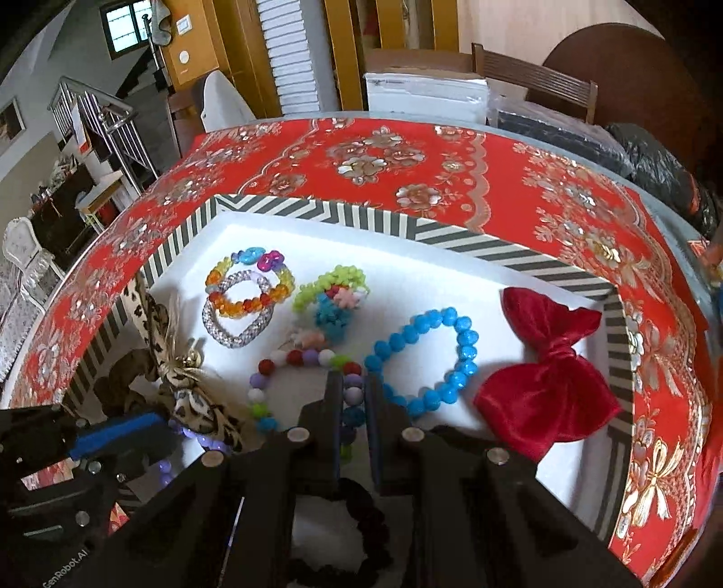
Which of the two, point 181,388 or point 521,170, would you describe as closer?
point 181,388

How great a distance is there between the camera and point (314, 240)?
0.21 meters

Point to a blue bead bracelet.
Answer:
(434, 358)

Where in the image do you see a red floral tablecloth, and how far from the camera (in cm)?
(407, 158), 28.8 cm

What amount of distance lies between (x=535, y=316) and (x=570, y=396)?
0.181 ft

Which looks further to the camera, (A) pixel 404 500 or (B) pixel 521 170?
(B) pixel 521 170

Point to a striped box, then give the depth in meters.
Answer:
[452, 235], 0.159 meters

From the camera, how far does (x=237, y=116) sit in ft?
2.65

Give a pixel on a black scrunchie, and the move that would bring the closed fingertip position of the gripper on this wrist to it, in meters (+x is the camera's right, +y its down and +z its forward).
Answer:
(362,520), offset (0.005, 0.056, -0.034)

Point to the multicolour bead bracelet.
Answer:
[289, 358]

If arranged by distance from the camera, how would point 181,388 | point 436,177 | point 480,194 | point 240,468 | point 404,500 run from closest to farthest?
point 240,468 < point 404,500 < point 181,388 < point 480,194 < point 436,177

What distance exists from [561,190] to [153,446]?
1.409 feet

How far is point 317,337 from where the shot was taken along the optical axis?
0.510ft

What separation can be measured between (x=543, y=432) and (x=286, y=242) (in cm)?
21.0

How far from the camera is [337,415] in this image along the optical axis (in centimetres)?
9.0

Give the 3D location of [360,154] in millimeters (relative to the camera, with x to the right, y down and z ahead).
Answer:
(14, -192, 306)

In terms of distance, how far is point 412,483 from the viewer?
0.215ft

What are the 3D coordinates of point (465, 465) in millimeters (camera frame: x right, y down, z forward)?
(33, 45, 65)

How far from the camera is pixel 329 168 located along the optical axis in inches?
11.46

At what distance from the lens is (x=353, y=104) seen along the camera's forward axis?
817mm

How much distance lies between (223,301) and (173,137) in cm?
133.9

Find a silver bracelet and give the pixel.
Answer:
(235,317)

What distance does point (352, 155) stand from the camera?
12.07 inches
